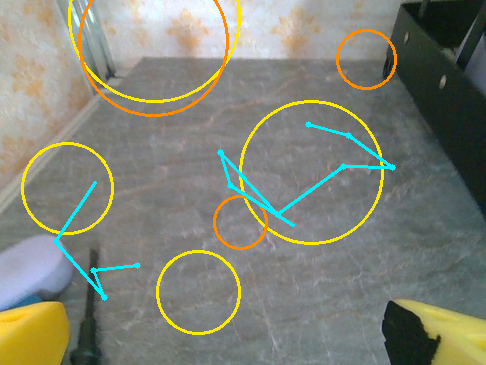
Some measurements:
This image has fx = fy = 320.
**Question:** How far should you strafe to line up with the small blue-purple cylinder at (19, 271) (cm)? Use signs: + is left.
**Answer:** +12.5

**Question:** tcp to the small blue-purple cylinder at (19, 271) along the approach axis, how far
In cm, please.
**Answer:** 8.6

